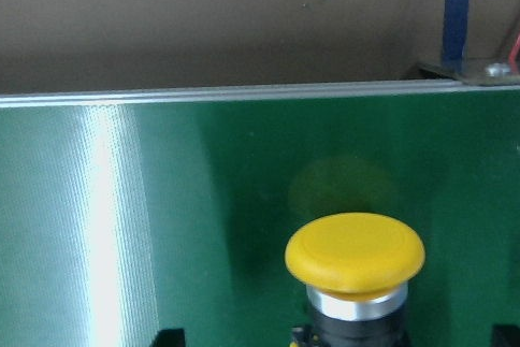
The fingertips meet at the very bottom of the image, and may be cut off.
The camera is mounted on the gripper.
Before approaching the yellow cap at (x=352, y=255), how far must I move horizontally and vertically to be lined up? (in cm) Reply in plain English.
The in-plane displacement between the gripper axis and the yellow cap at (x=352, y=255) amounts to 0.3 cm right and 3.4 cm up.
